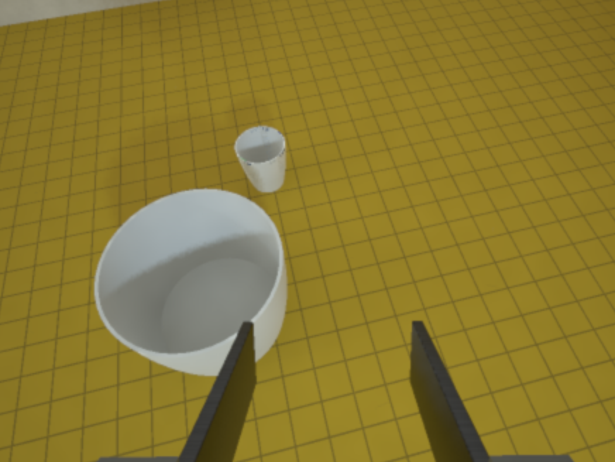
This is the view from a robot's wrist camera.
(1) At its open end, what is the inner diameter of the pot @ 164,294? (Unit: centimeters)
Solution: 13
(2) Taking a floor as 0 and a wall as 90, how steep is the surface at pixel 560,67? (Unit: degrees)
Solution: 0
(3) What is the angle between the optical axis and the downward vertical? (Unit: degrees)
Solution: 32
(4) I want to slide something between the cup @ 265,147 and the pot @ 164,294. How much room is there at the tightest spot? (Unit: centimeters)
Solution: 7
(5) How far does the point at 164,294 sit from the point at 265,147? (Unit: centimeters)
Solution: 19
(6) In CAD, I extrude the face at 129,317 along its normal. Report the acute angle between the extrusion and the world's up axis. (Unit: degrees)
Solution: 85
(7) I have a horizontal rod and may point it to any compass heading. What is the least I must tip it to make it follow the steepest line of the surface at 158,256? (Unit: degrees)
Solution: 84
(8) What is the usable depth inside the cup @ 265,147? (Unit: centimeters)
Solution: 6
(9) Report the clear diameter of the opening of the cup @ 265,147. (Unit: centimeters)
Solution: 5
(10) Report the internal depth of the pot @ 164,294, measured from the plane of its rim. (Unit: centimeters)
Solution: 10
